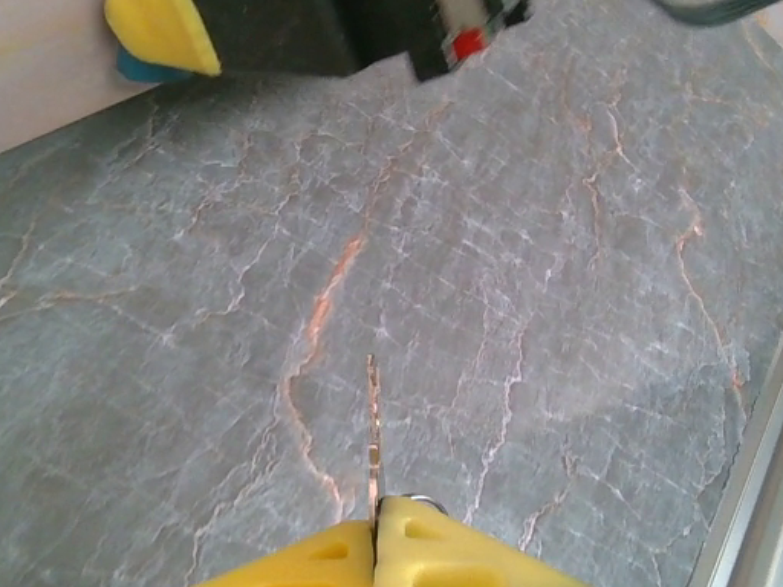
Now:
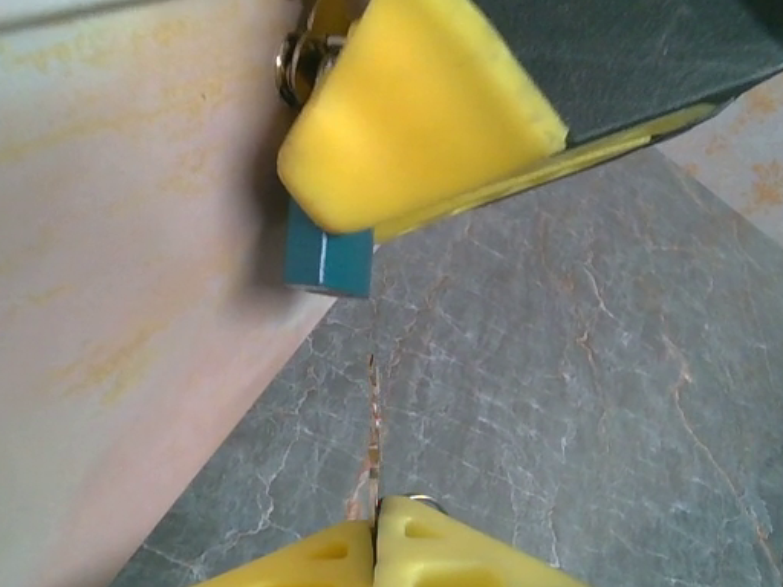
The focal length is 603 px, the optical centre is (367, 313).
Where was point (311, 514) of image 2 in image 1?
[280, 304]
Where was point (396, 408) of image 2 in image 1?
[379, 222]
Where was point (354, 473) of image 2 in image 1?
[327, 274]
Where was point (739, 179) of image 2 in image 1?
out of view
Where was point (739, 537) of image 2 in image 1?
[713, 380]
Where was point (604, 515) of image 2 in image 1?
[577, 343]
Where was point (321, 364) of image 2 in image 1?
[307, 172]
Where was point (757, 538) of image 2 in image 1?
[731, 384]
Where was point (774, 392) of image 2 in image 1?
out of view
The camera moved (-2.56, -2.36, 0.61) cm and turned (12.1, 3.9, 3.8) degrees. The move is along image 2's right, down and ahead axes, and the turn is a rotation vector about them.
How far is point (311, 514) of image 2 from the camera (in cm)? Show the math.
Match in image 1: (280, 304)
Lens distortion: small
Without the rotation = (280, 304) rotated by (-12.1, -3.9, -3.8) degrees = (239, 441)
Disparity in y = 441 - 514 = -73 px
Pixels from centre = 441 - 313 = 128 px
Depth = (focal length * move down - pixels from centre * move ahead) / disparity = (603 * (-2.36) - 128 * 0.61) / (-73) = (-1423.08 - 78.08) / (-73) = -1501.16 / (-73) = 20.6 cm
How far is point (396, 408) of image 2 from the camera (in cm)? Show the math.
Match in image 1: (379, 222)
Lens distortion: small
Without the rotation = (379, 222) rotated by (-12.1, -3.9, -3.8) degrees = (336, 351)
Disparity in x = 336 - 396 = -60 px
Pixels from centre = 336 - 367 = -31 px
Depth = (focal length * move right - pixels from centre * move ahead) / disparity = (603 * (-2.56) - (-31) * 0.61) / (-60) = (-1543.68 - (-18.91)) / (-60) = -1524.77 / (-60) = 25.4 cm
